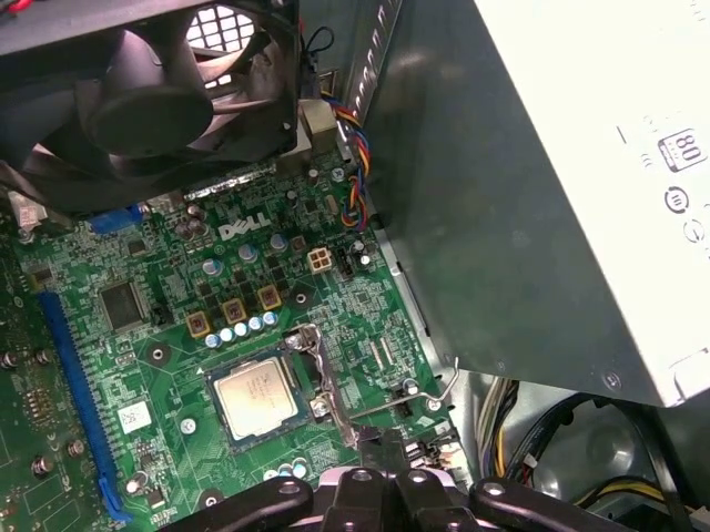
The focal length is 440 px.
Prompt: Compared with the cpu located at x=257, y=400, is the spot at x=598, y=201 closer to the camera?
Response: yes

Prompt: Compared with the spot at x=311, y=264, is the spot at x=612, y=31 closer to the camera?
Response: yes

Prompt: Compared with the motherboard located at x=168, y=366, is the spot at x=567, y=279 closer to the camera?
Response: yes

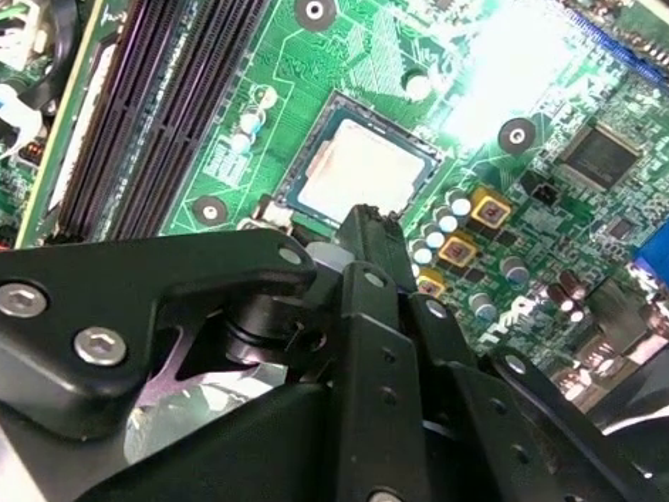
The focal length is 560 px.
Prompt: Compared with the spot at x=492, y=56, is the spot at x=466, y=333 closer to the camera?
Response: no

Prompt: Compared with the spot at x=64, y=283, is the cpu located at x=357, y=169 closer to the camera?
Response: no

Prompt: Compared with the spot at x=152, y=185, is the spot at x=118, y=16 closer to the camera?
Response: yes

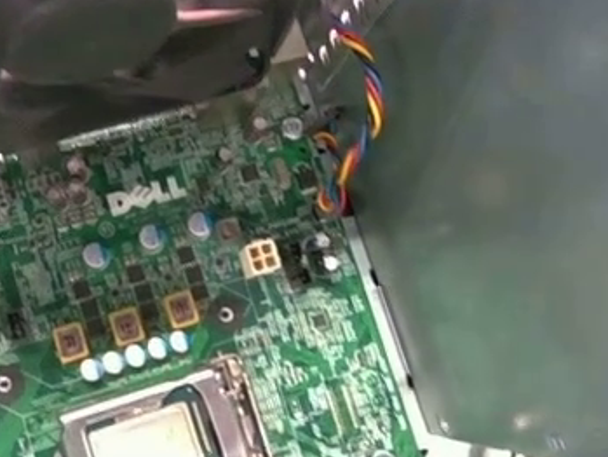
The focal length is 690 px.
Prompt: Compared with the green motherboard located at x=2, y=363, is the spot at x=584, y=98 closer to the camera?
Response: yes

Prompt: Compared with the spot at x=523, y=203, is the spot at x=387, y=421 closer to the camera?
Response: no

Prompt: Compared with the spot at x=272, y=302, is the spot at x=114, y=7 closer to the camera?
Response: yes

